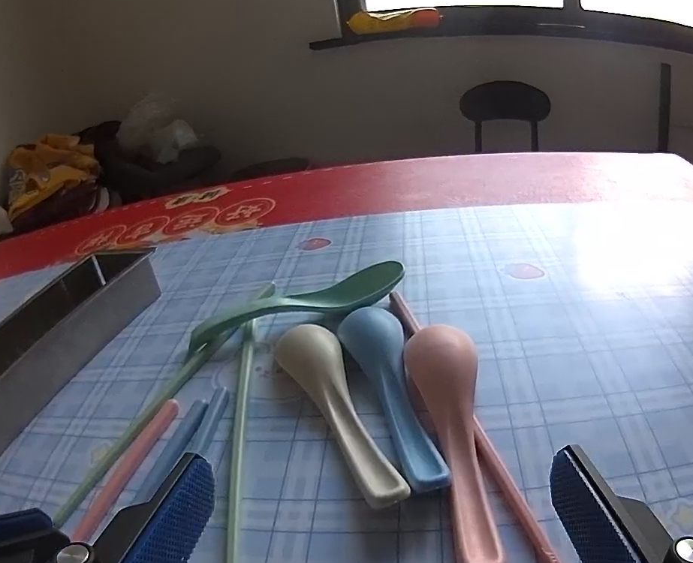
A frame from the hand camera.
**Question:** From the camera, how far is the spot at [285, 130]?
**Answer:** Around 131.0 cm

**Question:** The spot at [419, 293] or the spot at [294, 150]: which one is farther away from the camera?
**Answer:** The spot at [294, 150]

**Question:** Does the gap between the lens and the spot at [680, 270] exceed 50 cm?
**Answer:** No

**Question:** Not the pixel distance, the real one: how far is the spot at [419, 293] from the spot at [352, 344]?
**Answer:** Around 8.1 cm

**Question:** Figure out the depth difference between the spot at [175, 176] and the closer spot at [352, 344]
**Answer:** Around 88.0 cm

